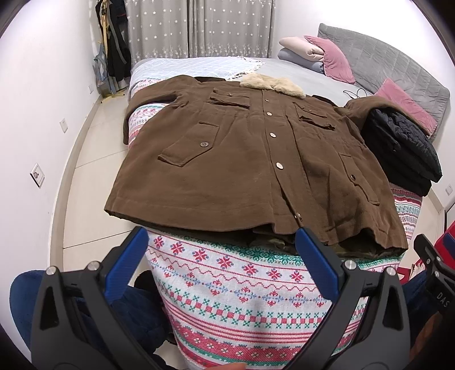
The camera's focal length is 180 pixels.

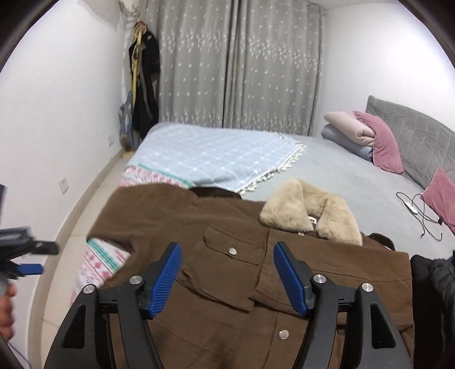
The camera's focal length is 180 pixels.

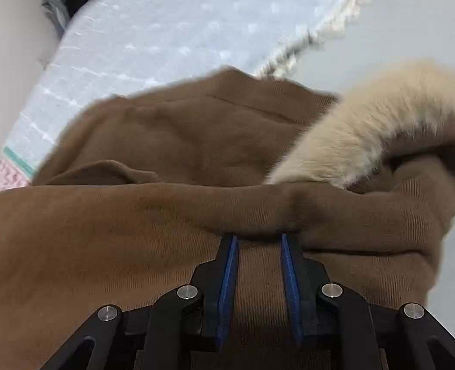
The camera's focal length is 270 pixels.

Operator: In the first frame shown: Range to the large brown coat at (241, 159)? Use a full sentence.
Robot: Along the camera's viewing axis, the large brown coat at (241, 159) is 23.1 cm out.
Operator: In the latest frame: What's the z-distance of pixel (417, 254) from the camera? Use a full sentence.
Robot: From the look of it, pixel (417, 254) is 8.9 cm from the camera.
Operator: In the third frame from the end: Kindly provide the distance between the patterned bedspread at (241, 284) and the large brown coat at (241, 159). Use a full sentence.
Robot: Going straight from the patterned bedspread at (241, 284) to the large brown coat at (241, 159) covers 15.4 cm.
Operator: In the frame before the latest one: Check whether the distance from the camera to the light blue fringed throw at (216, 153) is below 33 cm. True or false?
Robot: False
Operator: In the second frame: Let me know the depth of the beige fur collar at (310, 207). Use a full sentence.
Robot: The beige fur collar at (310, 207) sits 41.1 cm from the camera.
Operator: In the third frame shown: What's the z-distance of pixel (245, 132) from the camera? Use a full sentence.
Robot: Pixel (245, 132) is at a depth of 17.4 cm.
